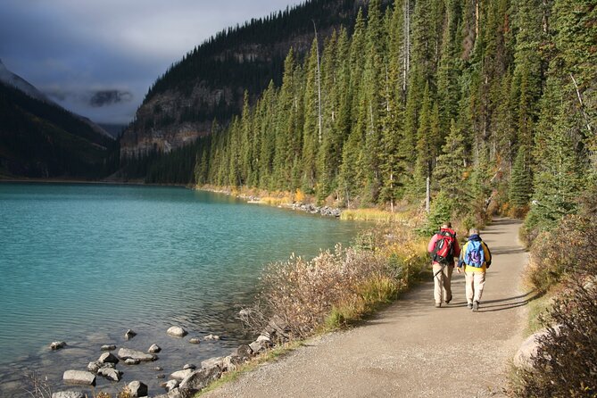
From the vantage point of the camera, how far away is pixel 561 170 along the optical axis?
2023 centimetres

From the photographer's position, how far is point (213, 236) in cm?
3644

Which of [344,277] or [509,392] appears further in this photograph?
[344,277]

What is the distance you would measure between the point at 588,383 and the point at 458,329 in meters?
5.64

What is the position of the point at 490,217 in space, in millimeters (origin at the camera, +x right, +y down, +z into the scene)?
(15580, 1486, 37000)

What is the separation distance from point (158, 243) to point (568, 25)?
91.5 feet

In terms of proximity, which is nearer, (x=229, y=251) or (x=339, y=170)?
(x=229, y=251)

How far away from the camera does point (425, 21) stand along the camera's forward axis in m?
75.5

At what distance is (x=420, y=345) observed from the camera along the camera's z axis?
8.88 meters

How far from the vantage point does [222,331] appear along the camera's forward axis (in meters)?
14.3

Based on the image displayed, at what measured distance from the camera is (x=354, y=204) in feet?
192

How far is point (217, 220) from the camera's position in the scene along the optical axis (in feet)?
158

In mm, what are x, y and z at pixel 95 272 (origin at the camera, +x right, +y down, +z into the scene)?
(-10218, 3714, 22984)

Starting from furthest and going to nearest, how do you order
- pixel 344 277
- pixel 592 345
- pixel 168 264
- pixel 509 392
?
pixel 168 264 → pixel 344 277 → pixel 509 392 → pixel 592 345

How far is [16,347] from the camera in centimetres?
1292

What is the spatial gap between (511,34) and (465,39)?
881 cm

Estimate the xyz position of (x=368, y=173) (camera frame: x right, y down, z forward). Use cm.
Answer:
(864, -312, 5584)

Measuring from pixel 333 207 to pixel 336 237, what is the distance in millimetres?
28646

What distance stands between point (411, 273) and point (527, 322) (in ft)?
17.7

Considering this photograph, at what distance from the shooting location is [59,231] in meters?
38.1

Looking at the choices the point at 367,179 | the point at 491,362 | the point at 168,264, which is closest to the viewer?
the point at 491,362

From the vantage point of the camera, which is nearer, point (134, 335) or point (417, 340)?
point (417, 340)

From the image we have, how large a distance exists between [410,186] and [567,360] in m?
45.4
